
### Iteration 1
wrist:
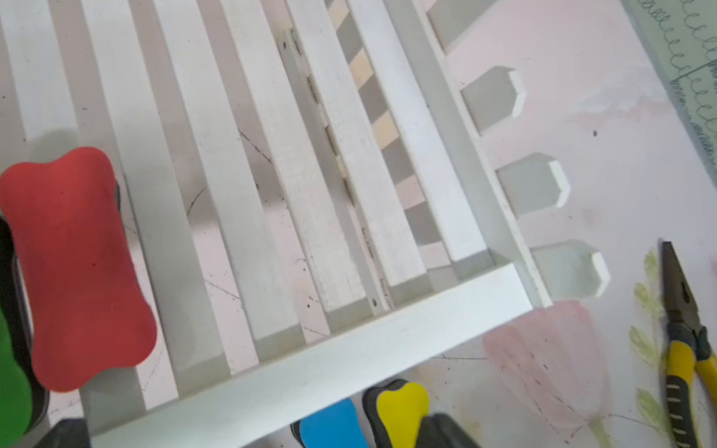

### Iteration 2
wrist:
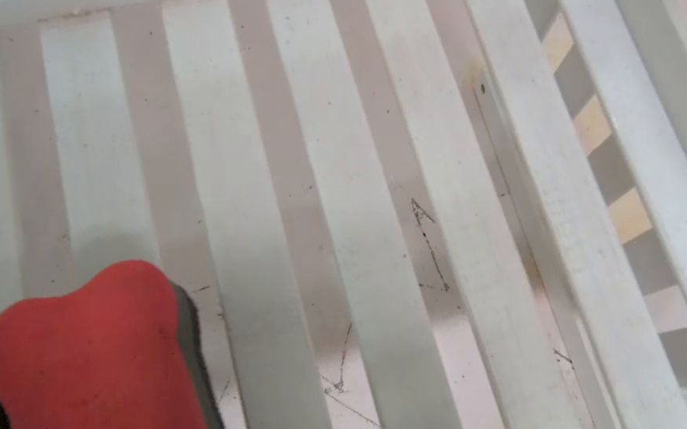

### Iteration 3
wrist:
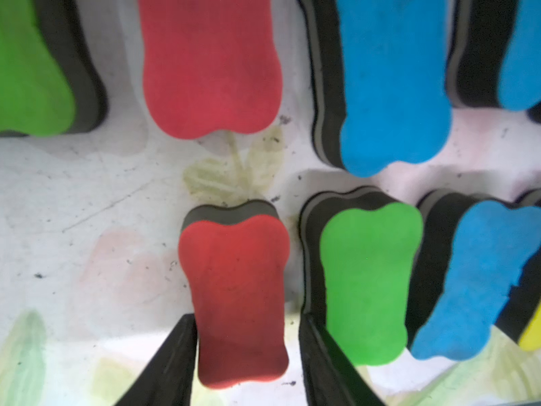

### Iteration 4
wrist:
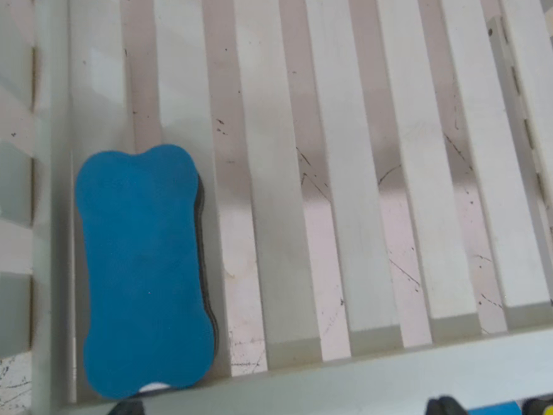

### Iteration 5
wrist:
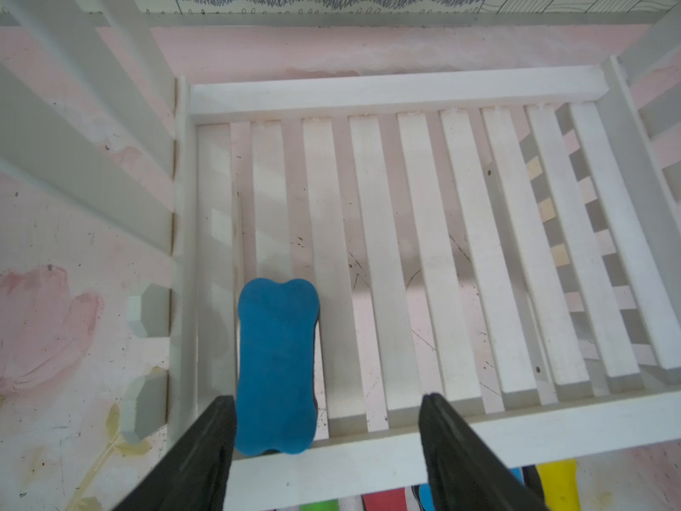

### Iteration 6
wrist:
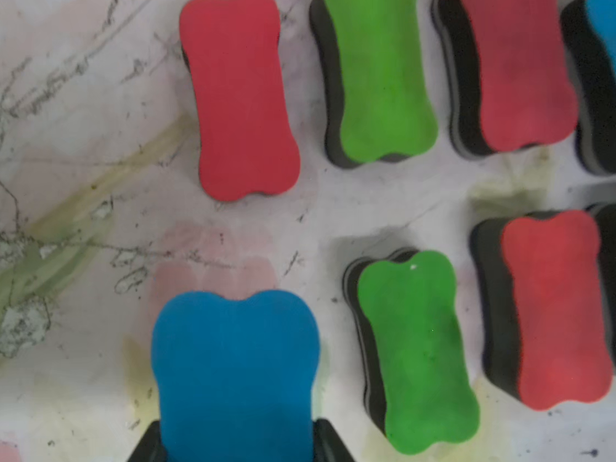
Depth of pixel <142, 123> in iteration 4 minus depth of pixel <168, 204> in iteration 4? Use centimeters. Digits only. 2.5
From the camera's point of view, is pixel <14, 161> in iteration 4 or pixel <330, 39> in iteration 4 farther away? pixel <330, 39> in iteration 4
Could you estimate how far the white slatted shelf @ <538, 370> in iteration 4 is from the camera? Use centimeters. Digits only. 14.9
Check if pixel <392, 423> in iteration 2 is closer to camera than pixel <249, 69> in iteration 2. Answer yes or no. yes
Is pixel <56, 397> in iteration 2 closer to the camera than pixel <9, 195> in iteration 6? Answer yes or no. yes
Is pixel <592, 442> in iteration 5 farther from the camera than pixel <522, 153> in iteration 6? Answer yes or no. no
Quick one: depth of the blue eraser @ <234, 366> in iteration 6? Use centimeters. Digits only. 8.1
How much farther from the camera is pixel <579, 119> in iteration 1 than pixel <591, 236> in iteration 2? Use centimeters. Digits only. 32.1
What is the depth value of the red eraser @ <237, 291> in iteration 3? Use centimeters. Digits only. 8.3
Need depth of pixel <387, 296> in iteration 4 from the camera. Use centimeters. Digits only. 15.7
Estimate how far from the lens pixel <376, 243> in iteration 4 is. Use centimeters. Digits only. 16.0
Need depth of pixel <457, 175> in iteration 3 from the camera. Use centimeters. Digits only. 10.9
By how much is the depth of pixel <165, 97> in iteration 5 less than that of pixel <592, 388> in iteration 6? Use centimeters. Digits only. 2.3
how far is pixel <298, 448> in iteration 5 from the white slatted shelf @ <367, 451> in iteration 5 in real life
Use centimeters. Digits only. 3.3
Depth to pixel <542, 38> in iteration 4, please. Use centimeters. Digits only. 18.5
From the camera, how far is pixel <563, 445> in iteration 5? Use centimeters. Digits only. 14.3
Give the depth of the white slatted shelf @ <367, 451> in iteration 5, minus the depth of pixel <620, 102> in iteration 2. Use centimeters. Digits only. -2.6
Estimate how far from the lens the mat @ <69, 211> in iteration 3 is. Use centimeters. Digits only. 7.9
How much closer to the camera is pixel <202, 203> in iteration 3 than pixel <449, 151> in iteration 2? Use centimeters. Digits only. 6.4
